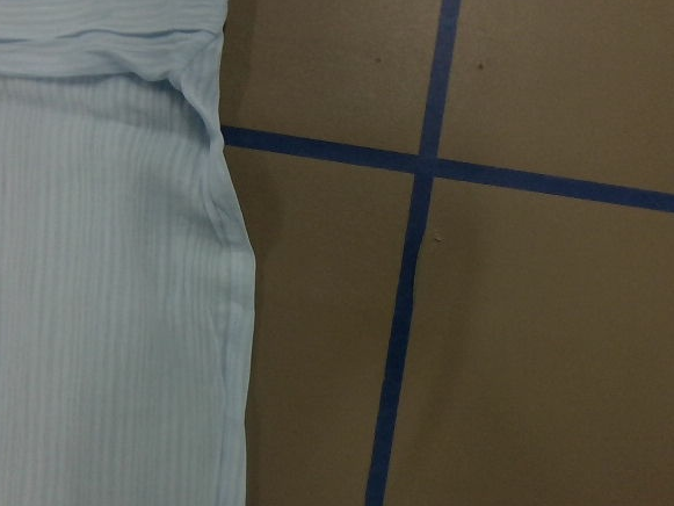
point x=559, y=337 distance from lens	0.28 metres
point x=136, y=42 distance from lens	0.27 metres
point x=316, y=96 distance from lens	0.28 metres
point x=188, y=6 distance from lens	0.26 metres
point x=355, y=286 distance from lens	0.28 metres
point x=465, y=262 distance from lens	0.28 metres
